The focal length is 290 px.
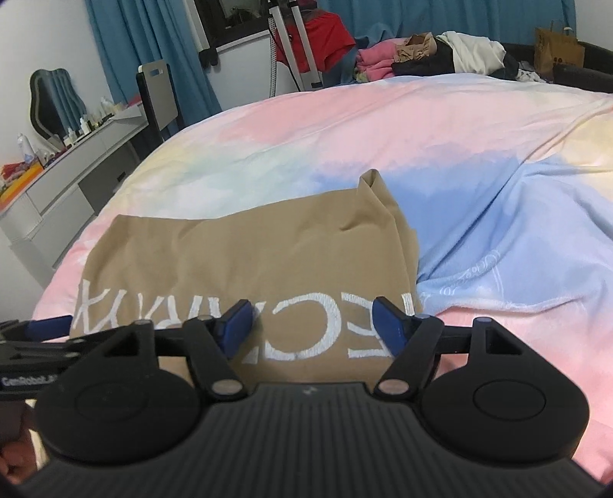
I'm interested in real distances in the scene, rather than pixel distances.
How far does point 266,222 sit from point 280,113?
1.135ft

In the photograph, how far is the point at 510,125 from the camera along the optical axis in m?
0.315

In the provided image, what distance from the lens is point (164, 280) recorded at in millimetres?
191

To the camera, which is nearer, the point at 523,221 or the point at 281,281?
the point at 281,281

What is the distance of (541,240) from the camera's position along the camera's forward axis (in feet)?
0.607

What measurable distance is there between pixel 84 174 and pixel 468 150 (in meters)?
1.362

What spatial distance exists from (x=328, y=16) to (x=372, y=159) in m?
1.053

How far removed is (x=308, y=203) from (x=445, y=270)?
11.7cm

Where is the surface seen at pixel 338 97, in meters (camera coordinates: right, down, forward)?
(0.047, -0.261, 0.478)

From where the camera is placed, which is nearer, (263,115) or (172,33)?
(263,115)

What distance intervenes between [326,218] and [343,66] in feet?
4.241

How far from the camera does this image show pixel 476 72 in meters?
0.826

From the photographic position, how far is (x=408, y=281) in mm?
150

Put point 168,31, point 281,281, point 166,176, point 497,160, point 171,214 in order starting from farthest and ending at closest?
point 168,31 > point 166,176 > point 171,214 > point 497,160 > point 281,281

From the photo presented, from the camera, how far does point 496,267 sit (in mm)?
184

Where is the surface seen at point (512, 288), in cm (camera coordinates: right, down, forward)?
(14.5, 3.6, 16.8)

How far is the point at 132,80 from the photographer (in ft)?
4.702

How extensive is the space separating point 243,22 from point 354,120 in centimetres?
160.5

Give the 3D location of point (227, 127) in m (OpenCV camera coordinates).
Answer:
(-0.161, -0.209, 0.490)

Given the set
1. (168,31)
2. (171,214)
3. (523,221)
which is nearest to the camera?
(523,221)

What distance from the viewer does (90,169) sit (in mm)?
971

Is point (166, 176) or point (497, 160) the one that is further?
point (166, 176)

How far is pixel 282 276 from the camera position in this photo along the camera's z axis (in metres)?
0.174
